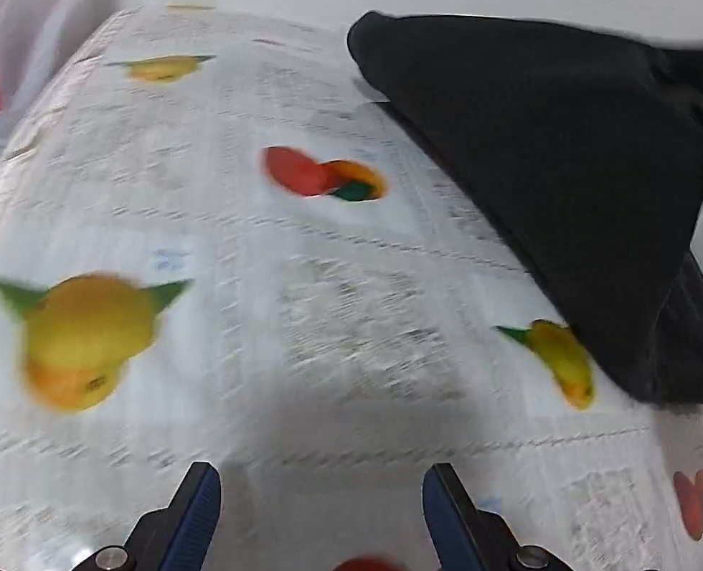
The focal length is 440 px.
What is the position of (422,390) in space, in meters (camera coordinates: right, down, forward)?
(0.030, 0.043, 0.179)

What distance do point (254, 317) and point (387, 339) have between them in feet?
0.19

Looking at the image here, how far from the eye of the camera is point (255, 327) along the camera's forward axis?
6.60 inches

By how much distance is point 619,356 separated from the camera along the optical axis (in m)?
0.24

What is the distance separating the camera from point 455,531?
81mm

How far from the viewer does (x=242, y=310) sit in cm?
17.1

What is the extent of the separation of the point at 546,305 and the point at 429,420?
140mm

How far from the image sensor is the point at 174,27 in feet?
1.20

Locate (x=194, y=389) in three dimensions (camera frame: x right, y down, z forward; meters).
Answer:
(-0.054, 0.034, 0.140)

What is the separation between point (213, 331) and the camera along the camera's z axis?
159 millimetres

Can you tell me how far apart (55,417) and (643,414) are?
31.9 centimetres

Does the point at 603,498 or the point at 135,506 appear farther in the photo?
the point at 603,498

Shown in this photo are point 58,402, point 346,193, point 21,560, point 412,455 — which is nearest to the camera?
point 21,560

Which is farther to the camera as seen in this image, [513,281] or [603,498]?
[513,281]

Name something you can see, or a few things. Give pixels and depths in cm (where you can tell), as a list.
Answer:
- fruit-printed newspaper cloth (256, 290): 18.1 cm
- black garment (557, 163)

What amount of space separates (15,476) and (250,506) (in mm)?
77

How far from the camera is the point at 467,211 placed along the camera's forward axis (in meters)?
0.30

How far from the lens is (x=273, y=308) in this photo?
177 millimetres
